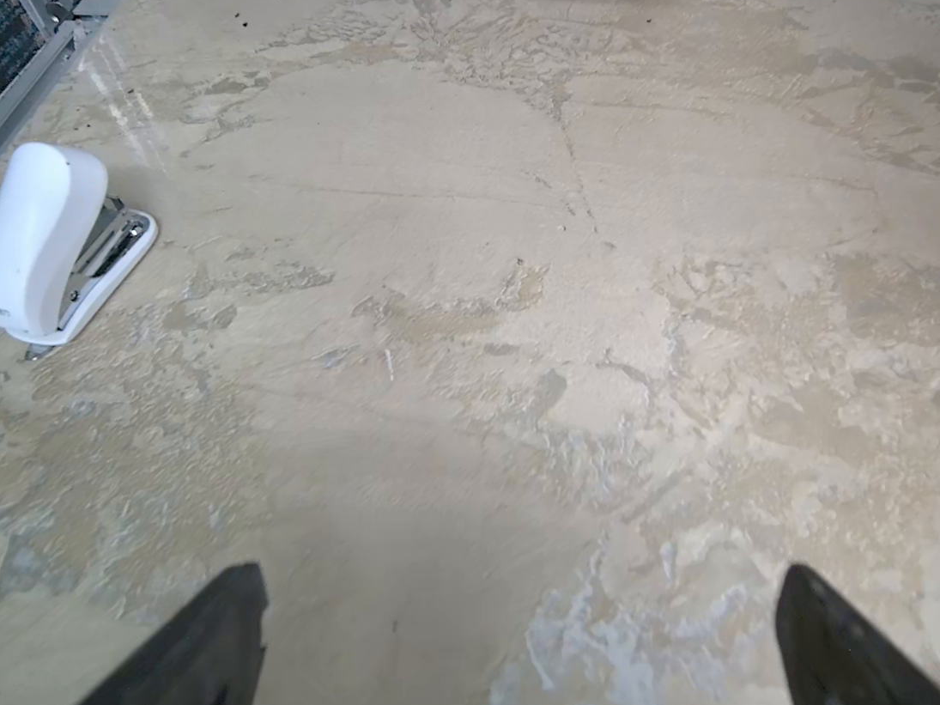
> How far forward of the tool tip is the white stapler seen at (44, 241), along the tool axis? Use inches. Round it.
4 in in the pointing direction.
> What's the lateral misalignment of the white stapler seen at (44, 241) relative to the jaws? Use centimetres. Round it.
Probably 15 cm to the left.
